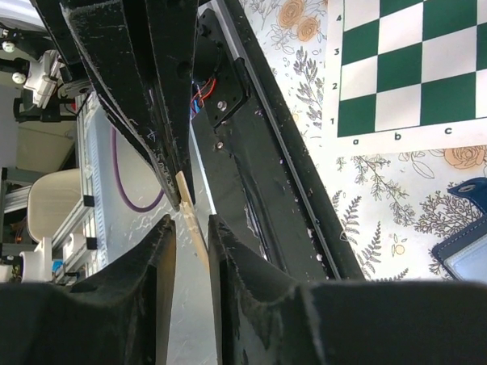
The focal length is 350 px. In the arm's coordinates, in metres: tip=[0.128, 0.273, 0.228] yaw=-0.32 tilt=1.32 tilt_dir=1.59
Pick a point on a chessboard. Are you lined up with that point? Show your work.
Chessboard: at (429, 45)
Spot straight below the gripper: (414, 244)
Error right in the picture ≈ 0.040 m
Error up in the picture ≈ 0.161 m
Picture right, in the arm's axes = (cos(yaw), sin(yaw)) = (cos(-0.32), sin(-0.32)) = (0.949, -0.315)
Picture up, in the arm's axes = (-sin(yaw), cos(yaw)) = (0.315, 0.949)
Move = error right × picture right + error up × picture up = 0.040 × (0.949, -0.315) + 0.161 × (0.315, 0.949) = (0.089, 0.140) m
Goal = tip + move = (0.128, 0.273) + (0.089, 0.140) = (0.217, 0.413) m
Distance to move = √(0.089² + 0.140²) = 0.166 m
Lined up (within 0.02 m)? 0.166 ≥ 0.02, so no
